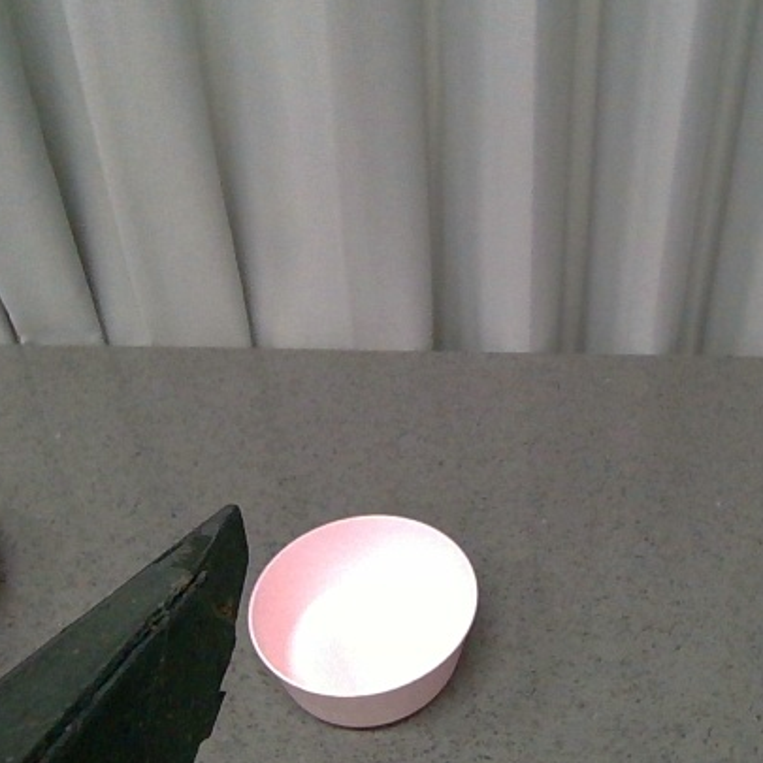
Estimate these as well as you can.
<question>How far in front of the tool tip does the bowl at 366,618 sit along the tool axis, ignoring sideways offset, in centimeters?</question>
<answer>22.8 cm</answer>
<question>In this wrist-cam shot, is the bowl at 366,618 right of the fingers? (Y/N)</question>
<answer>N</answer>
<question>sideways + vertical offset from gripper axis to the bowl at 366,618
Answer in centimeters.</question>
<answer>7.4 cm left, 28.6 cm down</answer>
